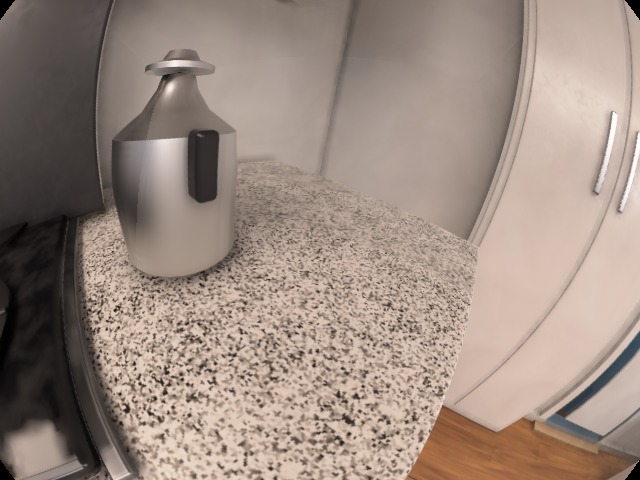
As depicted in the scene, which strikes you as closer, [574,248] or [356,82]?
[574,248]

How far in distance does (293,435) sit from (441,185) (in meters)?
1.07

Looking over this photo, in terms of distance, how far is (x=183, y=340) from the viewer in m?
0.21

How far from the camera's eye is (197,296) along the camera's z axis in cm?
26.9

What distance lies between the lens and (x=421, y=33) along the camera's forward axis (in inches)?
28.45

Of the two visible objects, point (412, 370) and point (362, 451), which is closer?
point (362, 451)

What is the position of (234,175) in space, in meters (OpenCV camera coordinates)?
(-0.118, -0.089, 0.300)

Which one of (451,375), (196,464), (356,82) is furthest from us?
(356,82)

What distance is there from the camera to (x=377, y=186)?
1.16m

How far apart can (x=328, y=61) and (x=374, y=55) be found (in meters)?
0.24

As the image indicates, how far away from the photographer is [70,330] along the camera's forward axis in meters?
0.14

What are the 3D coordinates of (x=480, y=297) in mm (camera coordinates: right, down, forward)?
(613, 220, 730)

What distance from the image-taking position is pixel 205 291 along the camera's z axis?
0.28 metres

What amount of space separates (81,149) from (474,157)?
1.28 metres

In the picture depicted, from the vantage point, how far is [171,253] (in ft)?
0.84

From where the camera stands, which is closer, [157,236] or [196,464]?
[196,464]

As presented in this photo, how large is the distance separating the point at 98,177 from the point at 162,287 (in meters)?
0.34

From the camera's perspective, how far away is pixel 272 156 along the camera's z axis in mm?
1024

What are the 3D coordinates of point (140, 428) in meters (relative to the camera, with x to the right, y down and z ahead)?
(-0.156, 0.164, 0.112)

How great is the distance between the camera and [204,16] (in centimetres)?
44.9

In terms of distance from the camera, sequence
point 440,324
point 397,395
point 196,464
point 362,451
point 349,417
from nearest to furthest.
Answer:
point 196,464 < point 362,451 < point 349,417 < point 397,395 < point 440,324

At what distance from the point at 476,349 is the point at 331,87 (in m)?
1.47

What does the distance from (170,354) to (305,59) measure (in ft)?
3.84
